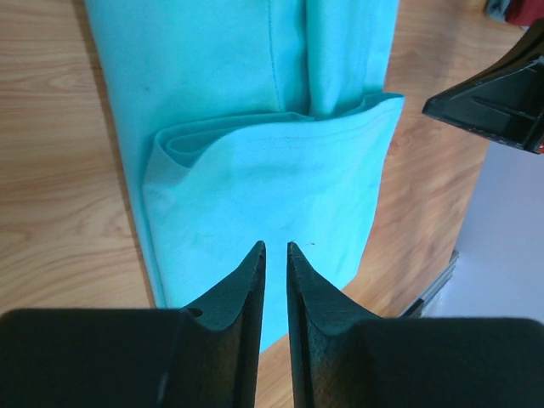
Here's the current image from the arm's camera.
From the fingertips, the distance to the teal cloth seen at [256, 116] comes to 8.2 cm.
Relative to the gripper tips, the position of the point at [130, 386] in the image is lower.
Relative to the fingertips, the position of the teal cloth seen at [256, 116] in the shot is higher.
